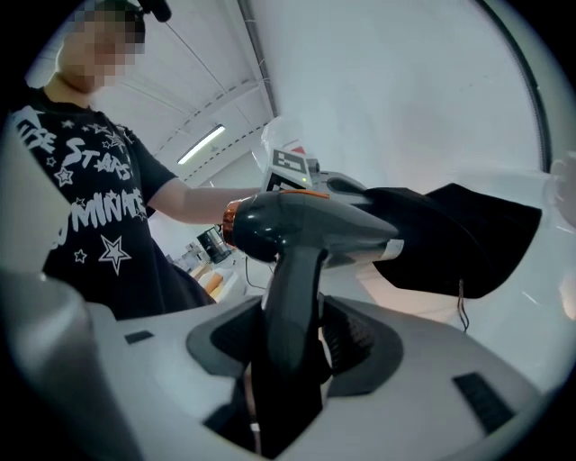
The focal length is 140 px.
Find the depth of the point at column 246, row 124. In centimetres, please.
277.9 cm
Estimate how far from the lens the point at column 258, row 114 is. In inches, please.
102.4 in
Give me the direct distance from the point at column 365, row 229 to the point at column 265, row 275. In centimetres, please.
205.6 cm
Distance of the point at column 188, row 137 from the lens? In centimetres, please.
204.2 cm
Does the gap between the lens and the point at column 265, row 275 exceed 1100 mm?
yes
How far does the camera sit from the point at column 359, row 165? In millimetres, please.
749 mm
